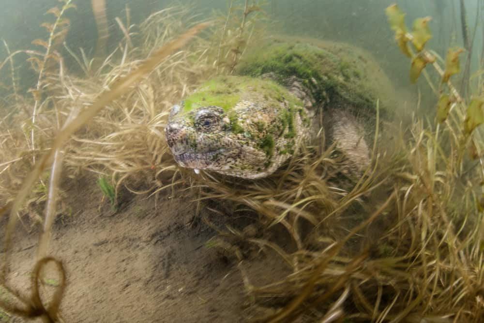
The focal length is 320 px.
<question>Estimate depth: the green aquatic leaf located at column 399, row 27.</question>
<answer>The camera sees the green aquatic leaf located at column 399, row 27 at a depth of 28 cm.</answer>
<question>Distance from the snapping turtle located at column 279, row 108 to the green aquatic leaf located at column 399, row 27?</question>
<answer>The distance separating the green aquatic leaf located at column 399, row 27 and the snapping turtle located at column 279, row 108 is roughly 12 cm.</answer>
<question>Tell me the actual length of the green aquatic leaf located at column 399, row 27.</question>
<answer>The span of the green aquatic leaf located at column 399, row 27 along its longest direction is 5 cm.</answer>
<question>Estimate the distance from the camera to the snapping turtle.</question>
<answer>In this image, the depth of the snapping turtle is roughly 32 cm.</answer>
